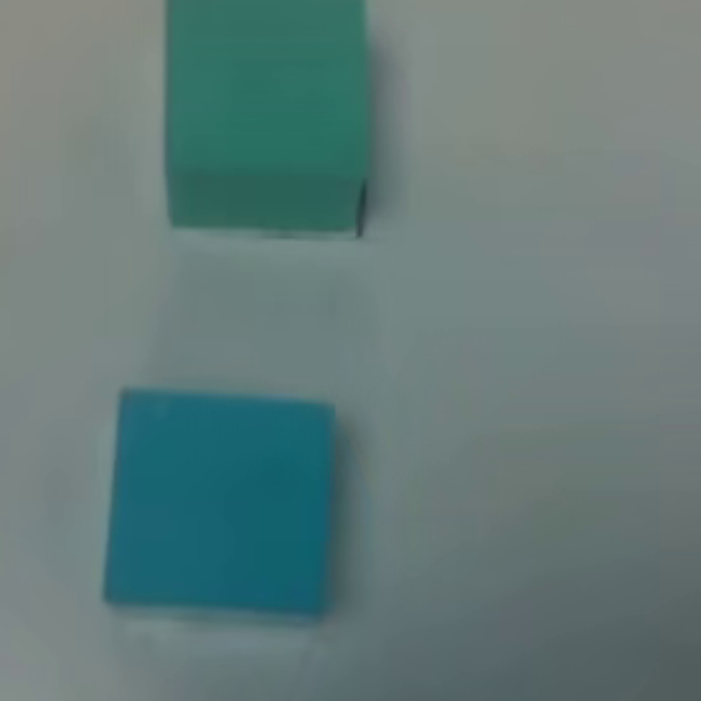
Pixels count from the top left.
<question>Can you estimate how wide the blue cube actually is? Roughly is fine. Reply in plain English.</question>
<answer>About 4 cm, judging by the image.</answer>
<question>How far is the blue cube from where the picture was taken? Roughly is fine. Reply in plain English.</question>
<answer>It's 28 cm away.</answer>
